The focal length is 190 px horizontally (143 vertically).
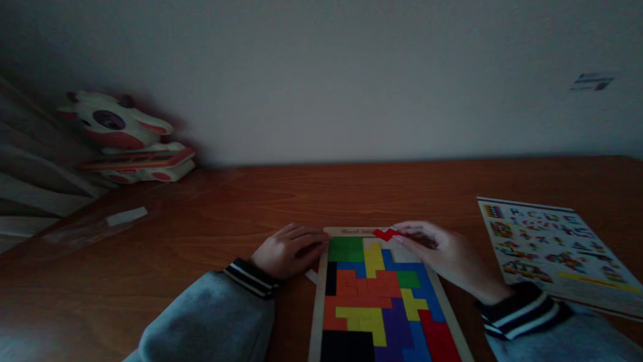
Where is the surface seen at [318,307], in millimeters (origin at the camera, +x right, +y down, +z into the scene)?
(-3, 226, 248)

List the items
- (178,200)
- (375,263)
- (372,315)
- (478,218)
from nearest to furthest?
(372,315)
(375,263)
(478,218)
(178,200)

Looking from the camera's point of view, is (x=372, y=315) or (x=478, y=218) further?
(x=478, y=218)

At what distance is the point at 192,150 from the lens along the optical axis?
61.2cm

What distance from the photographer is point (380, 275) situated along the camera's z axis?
0.907 ft

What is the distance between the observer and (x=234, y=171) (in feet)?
2.017

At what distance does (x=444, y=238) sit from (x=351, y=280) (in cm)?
15.7

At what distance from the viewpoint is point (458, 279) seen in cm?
21.9

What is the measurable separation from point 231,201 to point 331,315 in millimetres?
386

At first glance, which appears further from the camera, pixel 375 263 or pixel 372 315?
pixel 375 263

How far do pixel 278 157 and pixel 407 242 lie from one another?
18.51 inches

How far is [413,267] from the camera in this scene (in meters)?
0.280

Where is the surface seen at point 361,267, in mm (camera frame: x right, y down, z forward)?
(63, 181, 291)

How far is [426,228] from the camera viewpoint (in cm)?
27.3

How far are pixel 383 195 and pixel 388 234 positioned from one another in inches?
5.91

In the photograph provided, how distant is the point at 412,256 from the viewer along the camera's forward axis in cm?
29.5

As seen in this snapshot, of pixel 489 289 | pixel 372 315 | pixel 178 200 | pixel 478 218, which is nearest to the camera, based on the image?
pixel 489 289

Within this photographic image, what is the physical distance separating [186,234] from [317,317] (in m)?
0.341

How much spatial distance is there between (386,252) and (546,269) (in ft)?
0.775

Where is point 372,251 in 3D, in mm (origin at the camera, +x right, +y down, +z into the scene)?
(88, 159, 315)

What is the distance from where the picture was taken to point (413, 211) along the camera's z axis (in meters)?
0.388

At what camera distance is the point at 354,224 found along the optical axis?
374 millimetres
